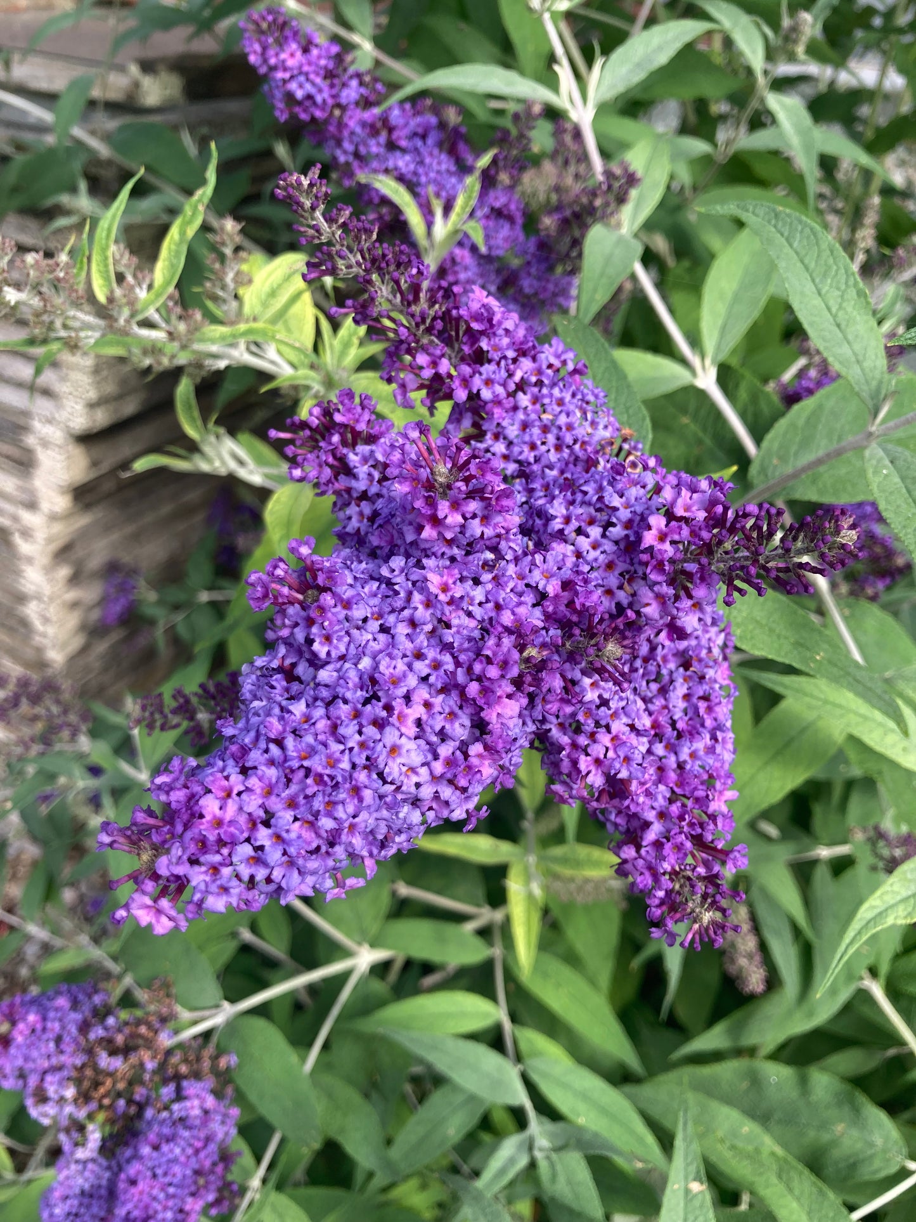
> What's the depth to the buddleia flower panicle at (471, 628)?
Options: 0.27 m | 0.51 m
0.27 m
> What's the depth to the green lance-shaped leaf at (798, 1115)?
Options: 0.21 m | 0.40 m
0.40 m
> What's the depth to the thin twig at (281, 991)?
Options: 0.44 m | 0.29 m
0.44 m
